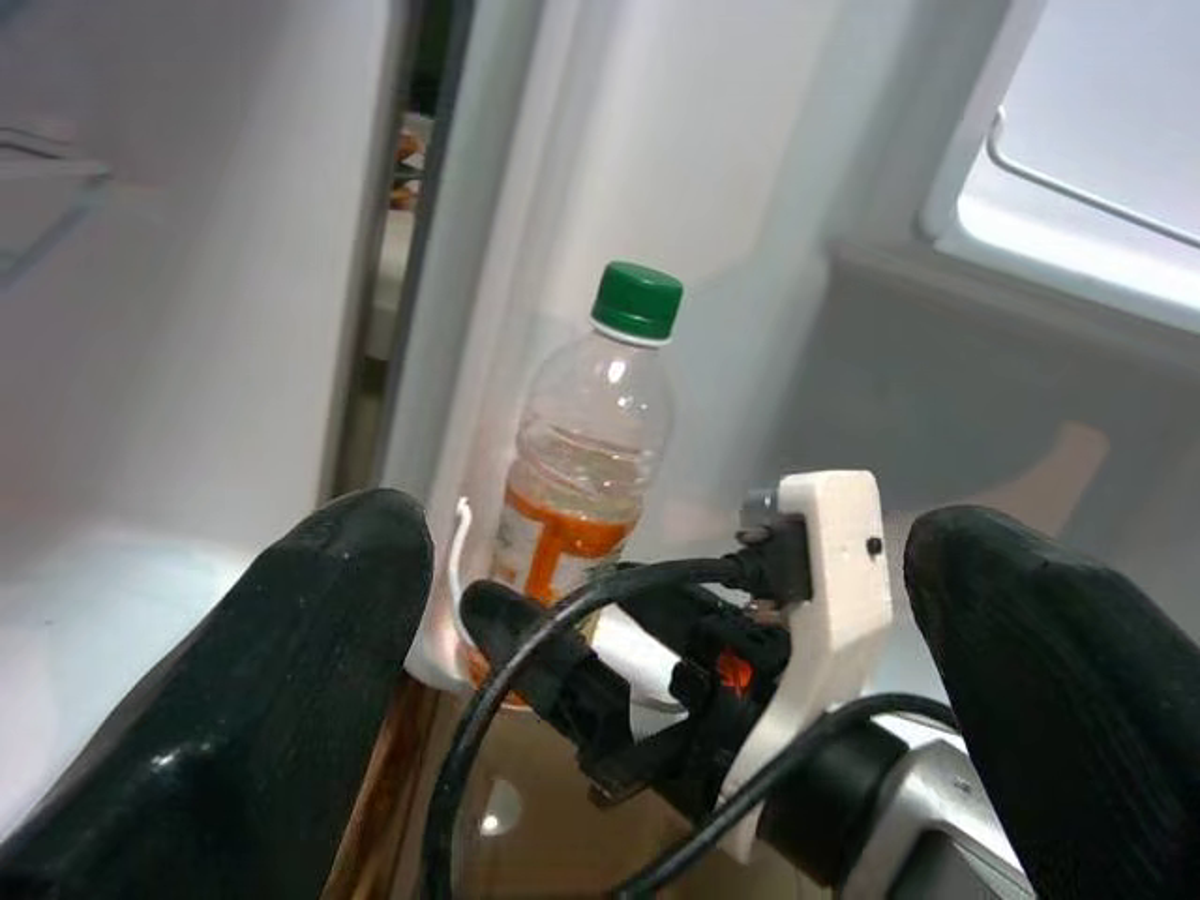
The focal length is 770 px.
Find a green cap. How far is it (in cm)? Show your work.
Pixel: (640, 299)
Edge pixels: (599, 290), (675, 313)
Apparent size = sqrt((675 - 599)**2 + (313 - 290)**2) = 79 px
Physical size ~ 2.8 cm
Depth = focal length * physical size / apparent size = 770 * 2.8 / 79 = 27.3 cm
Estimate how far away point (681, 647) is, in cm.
23.9
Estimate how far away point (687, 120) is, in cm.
30.9
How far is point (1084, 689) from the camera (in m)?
0.07
